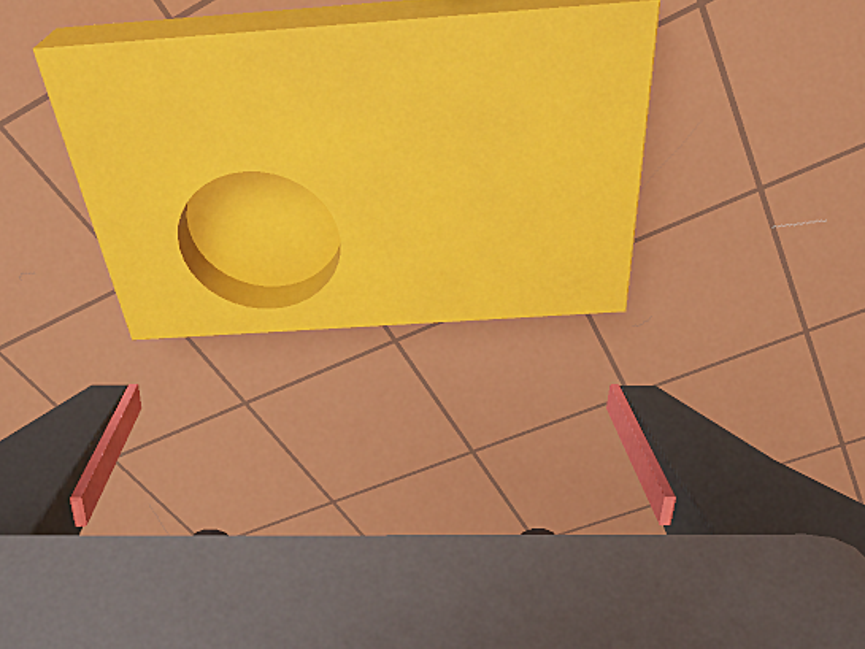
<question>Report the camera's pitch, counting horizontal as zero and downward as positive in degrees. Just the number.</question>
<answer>52</answer>
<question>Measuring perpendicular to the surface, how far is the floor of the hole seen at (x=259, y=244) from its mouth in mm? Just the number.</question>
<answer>10</answer>
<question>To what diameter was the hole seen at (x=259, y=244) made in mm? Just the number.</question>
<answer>41</answer>
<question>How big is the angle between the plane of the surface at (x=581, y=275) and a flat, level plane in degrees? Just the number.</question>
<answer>0</answer>
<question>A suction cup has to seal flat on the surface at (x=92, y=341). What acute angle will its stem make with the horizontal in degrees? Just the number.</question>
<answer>90</answer>
